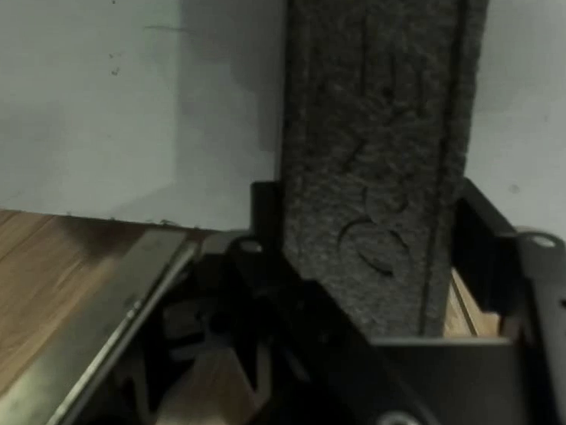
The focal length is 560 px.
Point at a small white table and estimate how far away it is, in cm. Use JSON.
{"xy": [45, 112], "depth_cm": 20.7}
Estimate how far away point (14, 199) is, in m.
0.22
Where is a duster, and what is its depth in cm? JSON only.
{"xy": [382, 74], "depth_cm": 15.0}
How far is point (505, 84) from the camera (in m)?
0.18
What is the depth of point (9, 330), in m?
0.66
